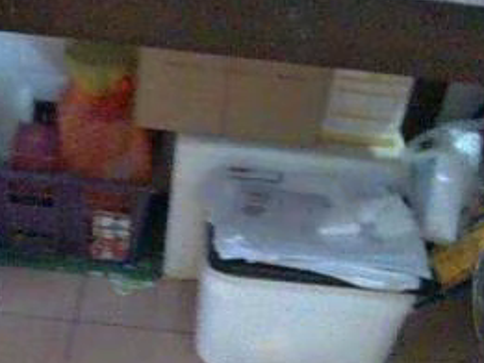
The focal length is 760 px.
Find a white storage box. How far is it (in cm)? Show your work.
Location: (262, 326)
Endpoints: (198, 311), (394, 345)
Span in pixels = √((394 - 198)² + (345 - 311)²) = 199 px
True span ≈ 29.3 cm
Distance = focal length · true span / span in pixels = 760 · 29.3 / 199 = 111.9 cm
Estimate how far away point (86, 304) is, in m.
1.274
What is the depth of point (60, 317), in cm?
124.4
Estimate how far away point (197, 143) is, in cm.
118.8
